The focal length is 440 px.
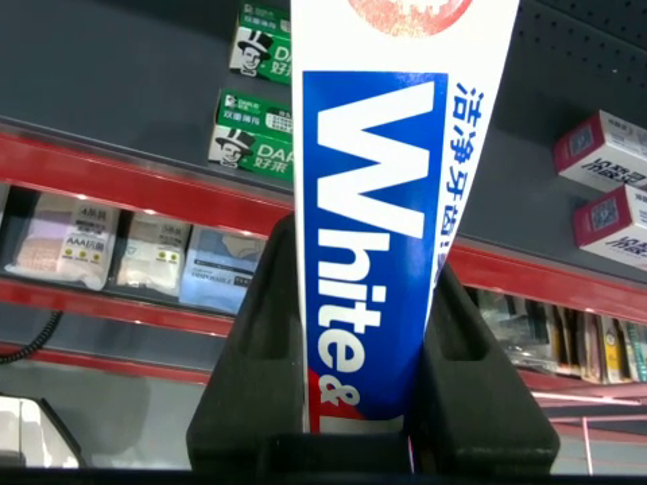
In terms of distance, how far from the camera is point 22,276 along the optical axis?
0.626 meters

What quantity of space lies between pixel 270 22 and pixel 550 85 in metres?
0.377

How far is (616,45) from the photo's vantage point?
0.564m

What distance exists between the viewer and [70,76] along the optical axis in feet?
1.055

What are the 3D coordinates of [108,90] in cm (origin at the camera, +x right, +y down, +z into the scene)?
(-16.4, -11.5, 32.8)

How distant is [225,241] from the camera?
70.7 cm

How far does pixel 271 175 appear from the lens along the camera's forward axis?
0.343 metres

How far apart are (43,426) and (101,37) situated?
779 millimetres

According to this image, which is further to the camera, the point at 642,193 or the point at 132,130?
the point at 642,193

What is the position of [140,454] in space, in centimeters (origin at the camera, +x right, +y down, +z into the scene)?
(-42.8, 49.7, 101.3)

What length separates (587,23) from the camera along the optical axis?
53.8 cm

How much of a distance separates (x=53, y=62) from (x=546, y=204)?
0.466 m

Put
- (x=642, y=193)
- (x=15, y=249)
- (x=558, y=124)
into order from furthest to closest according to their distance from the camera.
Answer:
1. (x=15, y=249)
2. (x=558, y=124)
3. (x=642, y=193)

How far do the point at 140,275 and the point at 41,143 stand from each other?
0.405 meters

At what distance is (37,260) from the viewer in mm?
628

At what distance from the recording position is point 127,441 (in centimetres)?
100.9

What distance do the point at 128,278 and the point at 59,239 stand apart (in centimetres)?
11.5

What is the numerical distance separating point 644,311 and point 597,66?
324 millimetres

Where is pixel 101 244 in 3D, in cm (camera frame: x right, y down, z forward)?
(-34.2, 0.3, 66.6)

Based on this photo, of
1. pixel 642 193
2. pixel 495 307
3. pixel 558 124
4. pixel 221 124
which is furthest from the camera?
pixel 495 307

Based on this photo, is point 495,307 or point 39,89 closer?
point 39,89

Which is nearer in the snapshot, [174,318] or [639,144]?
[639,144]

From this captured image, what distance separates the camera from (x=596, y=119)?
463 mm
